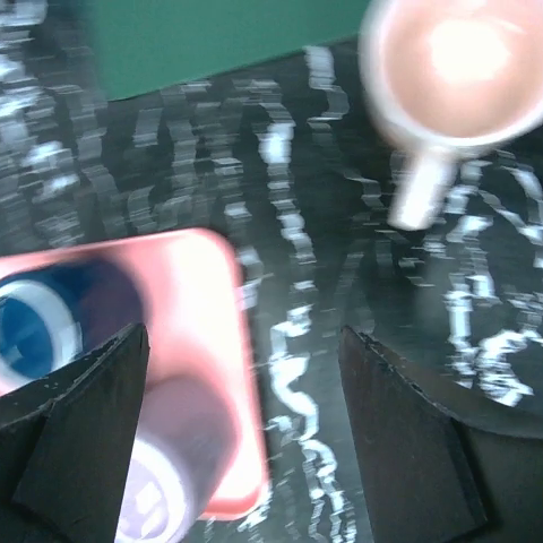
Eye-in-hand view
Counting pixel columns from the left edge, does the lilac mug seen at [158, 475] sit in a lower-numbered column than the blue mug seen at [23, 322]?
No.
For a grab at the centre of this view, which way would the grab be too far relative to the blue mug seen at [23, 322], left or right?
Right.
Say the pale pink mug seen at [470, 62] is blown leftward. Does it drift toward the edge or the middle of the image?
The middle.
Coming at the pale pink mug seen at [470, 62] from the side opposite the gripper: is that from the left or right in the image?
Right.
